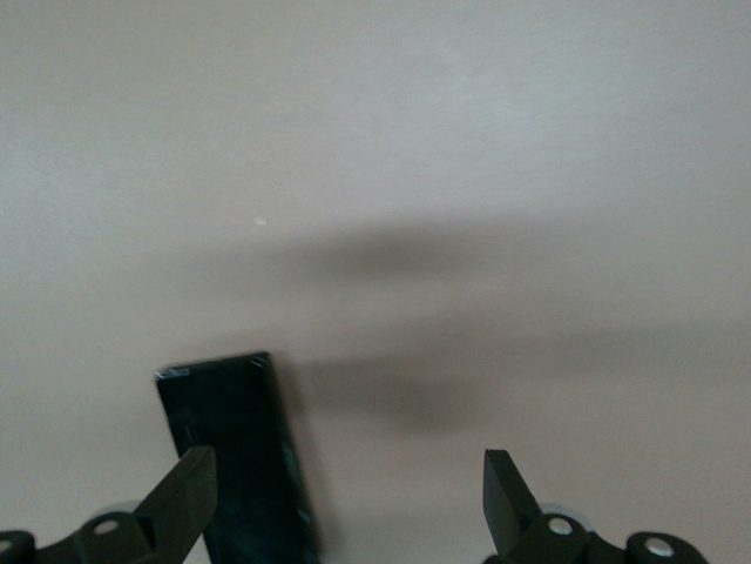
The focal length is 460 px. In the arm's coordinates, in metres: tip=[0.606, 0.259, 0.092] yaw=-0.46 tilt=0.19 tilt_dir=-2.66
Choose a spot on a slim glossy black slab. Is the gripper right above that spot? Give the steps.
Slim glossy black slab: pixel (242, 454)
Where the gripper would land: (380, 354)
Offset right in the image ≈ -0.083 m
Offset up in the image ≈ -0.061 m
Image right, in the arm's axes = (cos(yaw), sin(yaw)) = (cos(-0.46), sin(-0.46)) = (0.896, -0.444)
Image up, in the arm's axes = (-sin(yaw), cos(yaw)) = (0.444, 0.896)
Move = offset right × image right + offset up × image up = -0.083 × (0.896, -0.444) + (-0.061) × (0.444, 0.896) = (-0.101, -0.018) m
Target = tip + move = (0.606, 0.259) + (-0.101, -0.018) = (0.505, 0.241) m
Distance to move = √((-0.101)² + (-0.018)²) = 0.103 m
Lined up (within 0.02 m)? 0.103 ≥ 0.02, so no
